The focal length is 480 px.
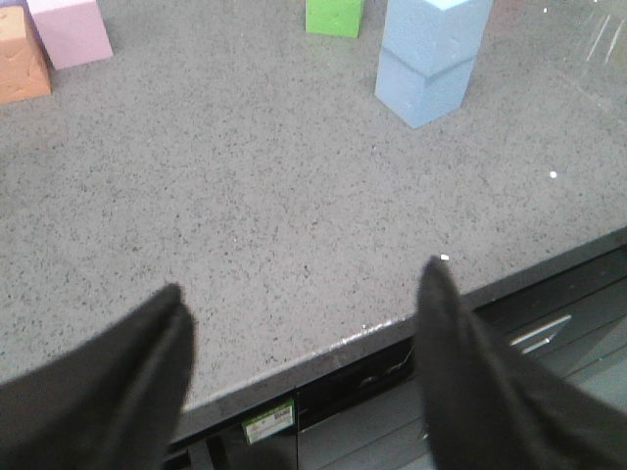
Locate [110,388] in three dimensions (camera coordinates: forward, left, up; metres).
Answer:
(0.076, 0.032, -0.027)

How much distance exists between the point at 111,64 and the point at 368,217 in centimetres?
33.0

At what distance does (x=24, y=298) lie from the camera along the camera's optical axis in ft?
1.10

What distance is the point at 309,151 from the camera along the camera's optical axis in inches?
16.96

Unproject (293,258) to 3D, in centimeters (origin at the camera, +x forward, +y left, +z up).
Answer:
(35.8, 1.6, -3.3)

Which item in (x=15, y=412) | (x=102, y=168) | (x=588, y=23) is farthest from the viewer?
(x=588, y=23)

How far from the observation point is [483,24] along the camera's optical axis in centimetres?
40.1

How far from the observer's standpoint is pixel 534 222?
38.3cm

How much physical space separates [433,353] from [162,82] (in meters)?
0.46

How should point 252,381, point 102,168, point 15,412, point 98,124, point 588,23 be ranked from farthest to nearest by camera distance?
point 588,23
point 98,124
point 102,168
point 252,381
point 15,412

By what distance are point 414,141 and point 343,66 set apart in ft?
0.43

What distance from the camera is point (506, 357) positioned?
0.08 metres

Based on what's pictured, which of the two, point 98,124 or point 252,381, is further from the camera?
point 98,124

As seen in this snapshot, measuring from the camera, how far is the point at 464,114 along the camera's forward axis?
466 millimetres

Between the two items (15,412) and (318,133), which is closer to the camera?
(15,412)

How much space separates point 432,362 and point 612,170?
402 millimetres

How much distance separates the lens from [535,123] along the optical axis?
0.46 meters

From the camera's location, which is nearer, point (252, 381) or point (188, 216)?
point (252, 381)

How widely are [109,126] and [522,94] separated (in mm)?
404

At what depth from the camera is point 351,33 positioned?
0.55 metres

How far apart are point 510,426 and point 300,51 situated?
50.5 cm

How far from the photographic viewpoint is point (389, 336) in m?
0.34

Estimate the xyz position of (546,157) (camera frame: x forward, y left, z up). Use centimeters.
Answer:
(43.1, -20.6, 5.0)
